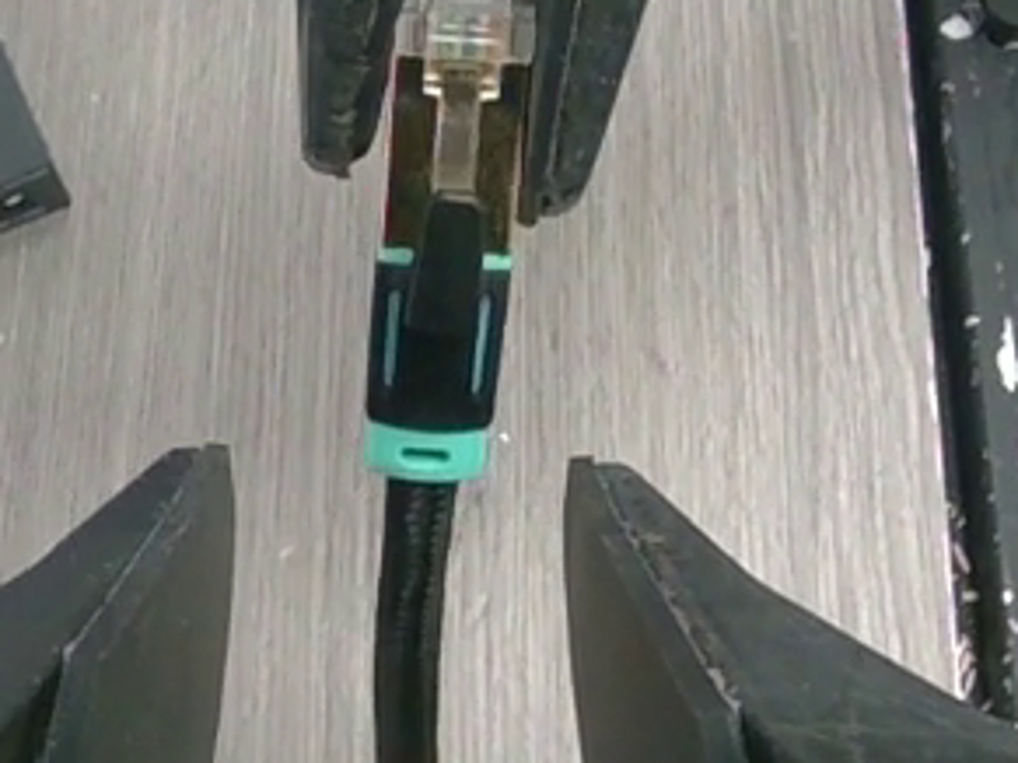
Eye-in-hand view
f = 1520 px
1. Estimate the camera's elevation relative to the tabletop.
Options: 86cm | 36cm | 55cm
36cm
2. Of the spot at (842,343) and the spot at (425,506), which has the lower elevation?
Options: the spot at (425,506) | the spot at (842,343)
the spot at (842,343)
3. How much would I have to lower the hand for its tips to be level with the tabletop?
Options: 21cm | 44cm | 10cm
21cm
